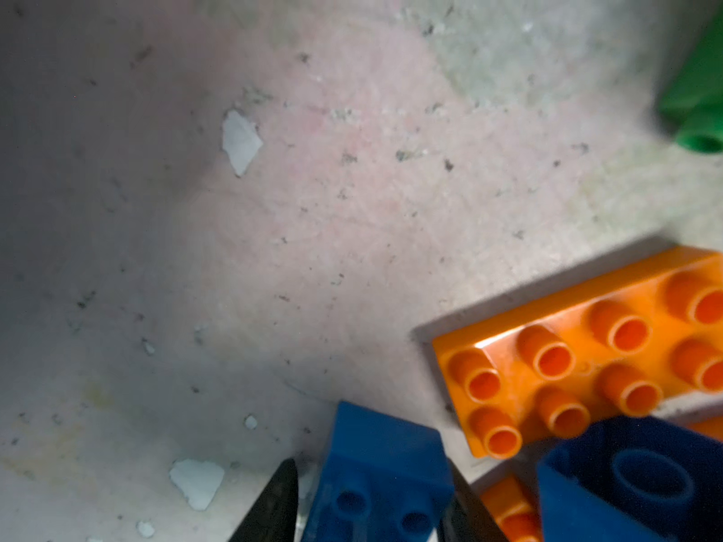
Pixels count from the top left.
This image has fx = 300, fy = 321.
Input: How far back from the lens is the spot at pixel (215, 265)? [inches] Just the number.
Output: 3.2
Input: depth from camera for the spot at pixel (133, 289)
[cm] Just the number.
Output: 8.3
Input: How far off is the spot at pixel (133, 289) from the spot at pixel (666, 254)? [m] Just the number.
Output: 0.135
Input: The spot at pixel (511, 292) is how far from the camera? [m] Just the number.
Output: 0.078
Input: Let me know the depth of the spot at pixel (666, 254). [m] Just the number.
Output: 0.073
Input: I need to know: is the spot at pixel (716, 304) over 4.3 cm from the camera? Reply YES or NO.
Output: YES.
